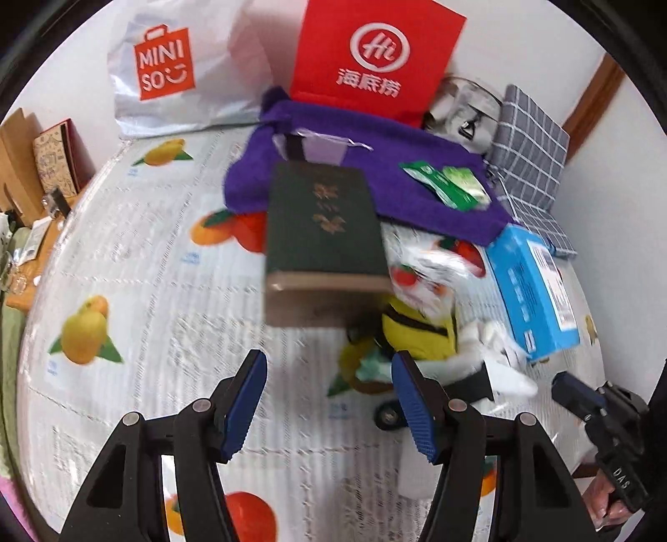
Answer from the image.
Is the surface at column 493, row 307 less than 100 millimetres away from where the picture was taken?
Nope
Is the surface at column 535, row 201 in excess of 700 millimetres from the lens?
Nope
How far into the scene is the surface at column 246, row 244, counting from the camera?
216 millimetres
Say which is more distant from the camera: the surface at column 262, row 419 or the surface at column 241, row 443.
The surface at column 262, row 419
